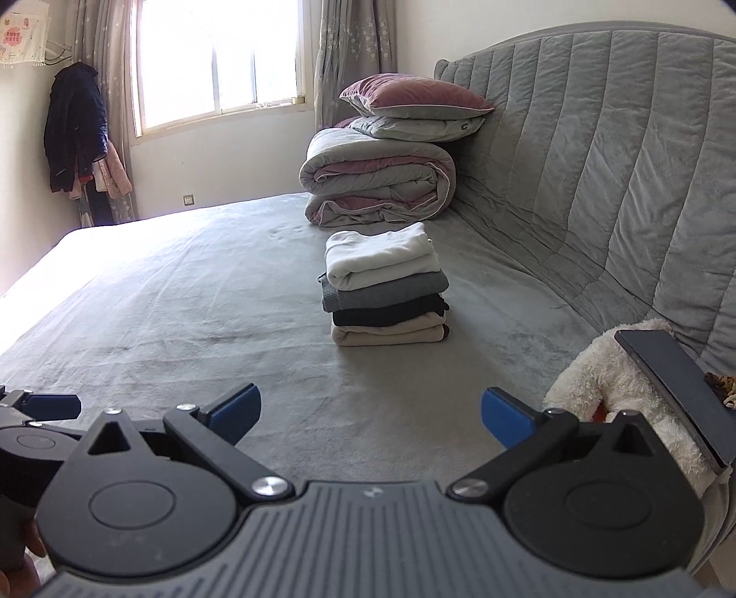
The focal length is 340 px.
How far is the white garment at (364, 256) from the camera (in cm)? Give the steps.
Actual size ≈ 16.8 cm
Edges: (326, 264), (431, 243)
Apparent size = √((431 − 326)² + (264 − 243)²) = 107 px
Depth = focal length × actual size ÷ apparent size = 340 × 16.8 ÷ 107 = 53.4 cm
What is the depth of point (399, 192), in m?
1.087
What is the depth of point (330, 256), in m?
0.569
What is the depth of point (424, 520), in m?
0.049
